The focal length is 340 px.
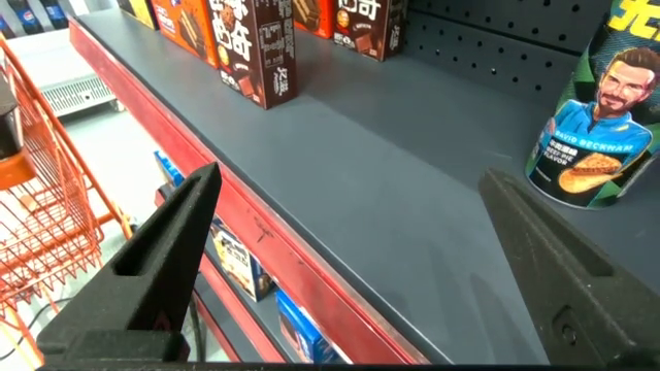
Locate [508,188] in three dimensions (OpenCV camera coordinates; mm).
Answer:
(57, 1, 107)

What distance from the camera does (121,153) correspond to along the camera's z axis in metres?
1.467

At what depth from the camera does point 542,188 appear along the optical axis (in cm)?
28.1

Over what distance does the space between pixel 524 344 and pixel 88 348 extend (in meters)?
0.215

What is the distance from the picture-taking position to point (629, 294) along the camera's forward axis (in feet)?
0.234

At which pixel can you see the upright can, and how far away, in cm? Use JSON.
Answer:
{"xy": [593, 113], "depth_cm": 23.4}

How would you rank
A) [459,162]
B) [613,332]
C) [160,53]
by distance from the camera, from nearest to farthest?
[613,332]
[459,162]
[160,53]

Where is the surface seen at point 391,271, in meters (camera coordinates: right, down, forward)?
(0.042, 0.059, 0.227)

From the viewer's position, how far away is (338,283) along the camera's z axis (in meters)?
0.231

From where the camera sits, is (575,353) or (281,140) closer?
(575,353)

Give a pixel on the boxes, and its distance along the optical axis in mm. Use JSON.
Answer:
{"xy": [253, 52], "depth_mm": 336}

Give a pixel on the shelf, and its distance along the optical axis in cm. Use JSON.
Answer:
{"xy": [392, 216], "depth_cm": 26.2}

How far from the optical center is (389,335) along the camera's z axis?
0.208 m

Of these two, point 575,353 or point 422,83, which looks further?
point 422,83

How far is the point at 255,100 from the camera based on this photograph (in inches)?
14.76

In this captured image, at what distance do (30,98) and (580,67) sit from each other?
85.5cm

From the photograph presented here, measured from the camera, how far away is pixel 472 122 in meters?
0.354

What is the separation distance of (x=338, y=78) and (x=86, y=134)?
1649 mm

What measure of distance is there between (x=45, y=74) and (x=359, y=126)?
1795 millimetres

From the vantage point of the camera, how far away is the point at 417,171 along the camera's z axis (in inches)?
11.74
